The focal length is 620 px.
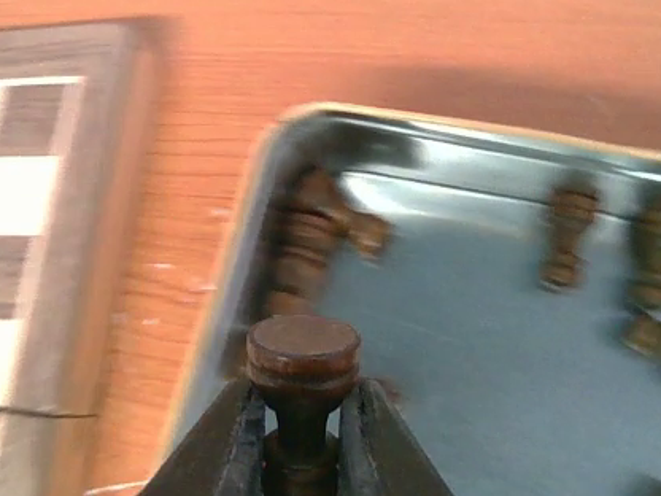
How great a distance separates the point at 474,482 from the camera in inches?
7.43

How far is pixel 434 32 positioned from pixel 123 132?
121 millimetres

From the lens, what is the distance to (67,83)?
22.6cm

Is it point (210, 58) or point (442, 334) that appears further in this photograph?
point (210, 58)

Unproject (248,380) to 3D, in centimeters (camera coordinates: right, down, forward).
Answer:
(-1.1, 1.8, 8.7)

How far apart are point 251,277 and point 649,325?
0.116 m

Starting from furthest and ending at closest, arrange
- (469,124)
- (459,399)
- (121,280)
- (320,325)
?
(121,280) → (459,399) → (469,124) → (320,325)

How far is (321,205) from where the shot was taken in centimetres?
19.8

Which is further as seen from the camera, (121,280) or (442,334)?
(121,280)

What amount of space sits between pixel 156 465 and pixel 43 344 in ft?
0.178

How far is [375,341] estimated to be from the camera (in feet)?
0.668

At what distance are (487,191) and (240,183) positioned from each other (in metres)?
0.087

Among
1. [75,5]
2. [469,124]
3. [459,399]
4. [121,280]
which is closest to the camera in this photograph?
[469,124]

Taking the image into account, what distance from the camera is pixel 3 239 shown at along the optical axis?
21.3 cm

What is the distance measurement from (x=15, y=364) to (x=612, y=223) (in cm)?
19.5

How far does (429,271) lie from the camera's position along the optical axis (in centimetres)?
20.6

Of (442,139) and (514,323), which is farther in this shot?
(514,323)

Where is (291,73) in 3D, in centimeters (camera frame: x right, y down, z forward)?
(-1.5, -6.7, 23.5)

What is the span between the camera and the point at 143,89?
233 millimetres

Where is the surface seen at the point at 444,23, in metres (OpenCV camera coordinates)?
(0.042, -0.084, 0.228)

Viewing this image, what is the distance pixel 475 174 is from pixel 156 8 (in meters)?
0.157

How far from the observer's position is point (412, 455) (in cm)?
7.0

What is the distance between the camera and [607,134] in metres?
0.206
